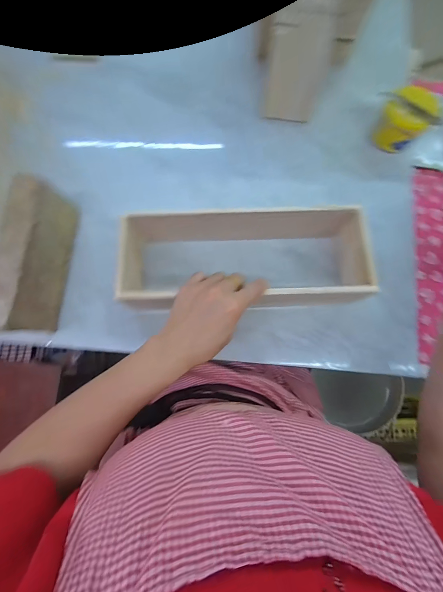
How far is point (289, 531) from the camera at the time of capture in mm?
156

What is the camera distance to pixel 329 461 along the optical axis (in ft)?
0.688

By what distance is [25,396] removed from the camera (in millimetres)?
661

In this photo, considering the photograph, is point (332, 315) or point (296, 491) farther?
point (332, 315)

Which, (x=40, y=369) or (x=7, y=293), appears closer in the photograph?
(x=7, y=293)

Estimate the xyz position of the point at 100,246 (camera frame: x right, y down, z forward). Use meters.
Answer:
(-0.201, -0.083, 0.448)

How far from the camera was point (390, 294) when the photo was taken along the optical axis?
0.447 m

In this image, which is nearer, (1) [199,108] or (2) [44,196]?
(2) [44,196]

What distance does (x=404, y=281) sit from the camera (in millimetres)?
449

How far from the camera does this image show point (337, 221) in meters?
0.392

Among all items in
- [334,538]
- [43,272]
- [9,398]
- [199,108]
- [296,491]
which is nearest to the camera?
[334,538]

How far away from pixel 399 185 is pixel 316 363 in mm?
338

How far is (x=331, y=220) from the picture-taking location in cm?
39.7

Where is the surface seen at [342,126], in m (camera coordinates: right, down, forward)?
(0.216, -0.303, 0.481)

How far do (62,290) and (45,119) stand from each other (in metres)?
0.319

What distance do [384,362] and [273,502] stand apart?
340 millimetres

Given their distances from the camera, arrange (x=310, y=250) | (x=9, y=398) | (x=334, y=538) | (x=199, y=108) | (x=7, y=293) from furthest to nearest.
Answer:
(x=9, y=398) → (x=199, y=108) → (x=310, y=250) → (x=7, y=293) → (x=334, y=538)

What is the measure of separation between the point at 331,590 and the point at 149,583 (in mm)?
93

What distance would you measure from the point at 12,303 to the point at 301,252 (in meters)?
0.416

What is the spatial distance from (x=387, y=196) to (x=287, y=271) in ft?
0.715

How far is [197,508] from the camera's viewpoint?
0.165 metres

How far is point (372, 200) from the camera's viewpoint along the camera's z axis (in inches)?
18.31

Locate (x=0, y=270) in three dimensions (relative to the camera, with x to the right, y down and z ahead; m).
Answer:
(-0.287, -0.033, 0.349)
